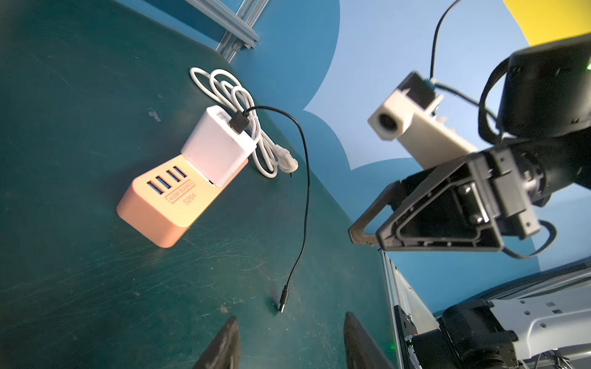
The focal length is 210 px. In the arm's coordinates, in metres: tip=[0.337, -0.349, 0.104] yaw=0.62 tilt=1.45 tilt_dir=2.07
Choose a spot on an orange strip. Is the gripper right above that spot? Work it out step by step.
Orange strip: pixel (166, 204)
Going straight down, the gripper lands: below the picture
Error right in the picture ≈ -0.069 m
Error up in the picture ≈ 0.072 m
Picture right, in the arm's axes = (cos(yaw), sin(yaw)) = (cos(0.62), sin(0.62)) = (0.814, 0.581)
Picture up, in the arm's axes = (-sin(yaw), cos(yaw)) = (-0.581, 0.814)
Move = error right · picture right + error up · picture up = -0.069 · (0.814, 0.581) + 0.072 · (-0.581, 0.814) = (-0.098, 0.019) m
New position = tip + move = (0.337, -0.349) + (-0.098, 0.019) = (0.239, -0.330) m
Distance to move = √((-0.098)² + 0.019²) = 0.100 m
Lined up (within 0.02 m)? 0.100 ≥ 0.02, so no
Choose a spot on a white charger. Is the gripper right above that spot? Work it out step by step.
White charger: pixel (217, 147)
Going straight down, the gripper lands: below the picture
Error right in the picture ≈ -0.064 m
Error up in the picture ≈ 0.126 m
Picture right, in the arm's axes = (cos(yaw), sin(yaw)) = (cos(0.62), sin(0.62)) = (0.814, 0.581)
Picture up, in the arm's axes = (-sin(yaw), cos(yaw)) = (-0.581, 0.814)
Move = error right · picture right + error up · picture up = -0.064 · (0.814, 0.581) + 0.126 · (-0.581, 0.814) = (-0.125, 0.065) m
New position = tip + move = (0.337, -0.349) + (-0.125, 0.065) = (0.212, -0.284) m
Distance to move = √((-0.125)² + 0.065²) = 0.141 m
Lined up (within 0.02 m)? 0.141 ≥ 0.02, so no
